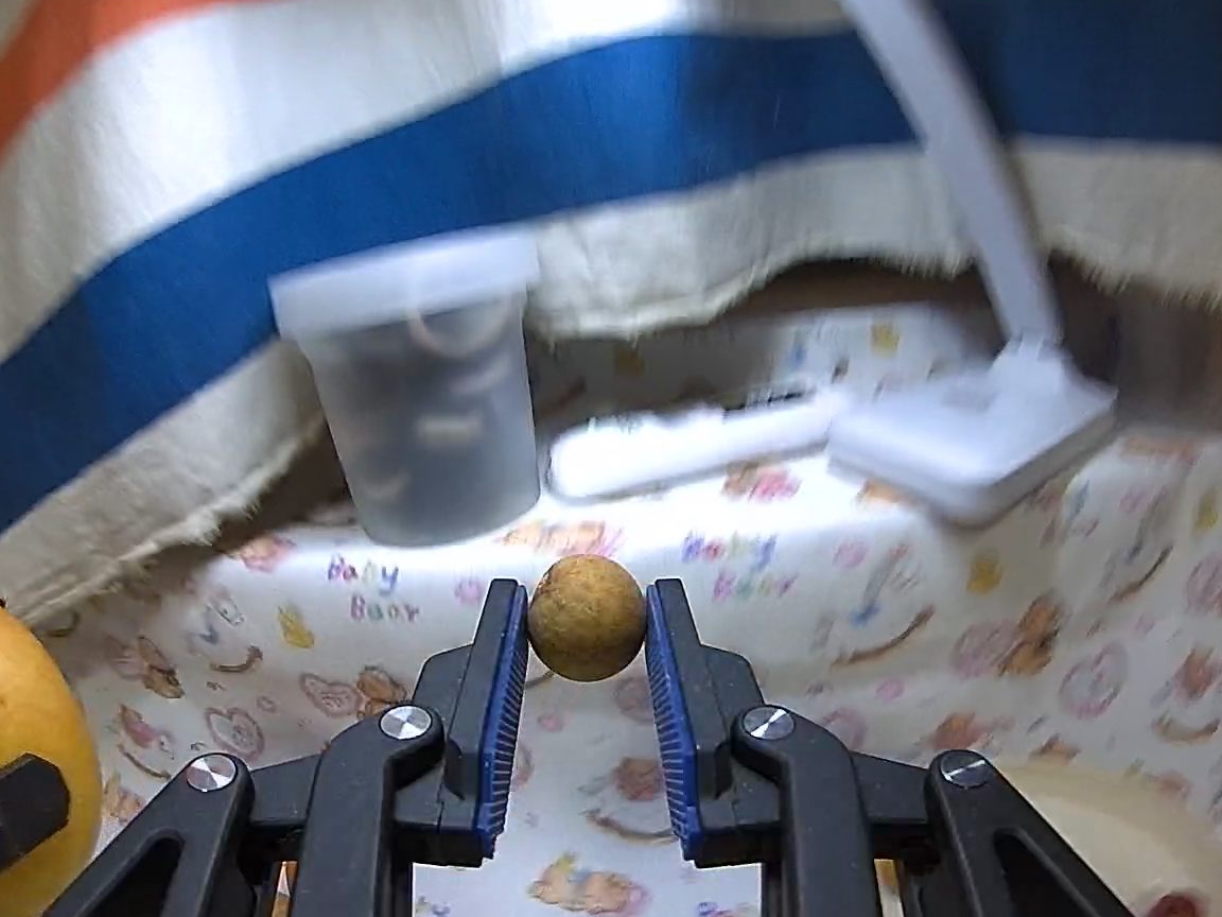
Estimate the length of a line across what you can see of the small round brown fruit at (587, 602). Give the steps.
Actual size: about 2.4 cm
Opposite edges: (587, 554), (587, 682)
Size in the image = 682 - 554 = 128 px
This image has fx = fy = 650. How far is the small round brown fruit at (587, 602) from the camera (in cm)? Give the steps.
Depth = focal length * actual size / size in the image = 650 * 2.4 / 128 = 12.2 cm
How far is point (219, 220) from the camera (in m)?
0.211
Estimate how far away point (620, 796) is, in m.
0.236
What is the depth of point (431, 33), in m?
0.237
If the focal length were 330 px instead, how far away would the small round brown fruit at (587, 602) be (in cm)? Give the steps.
Depth = focal length * actual size / size in the image = 330 * 2.4 / 128 = 6.2 cm
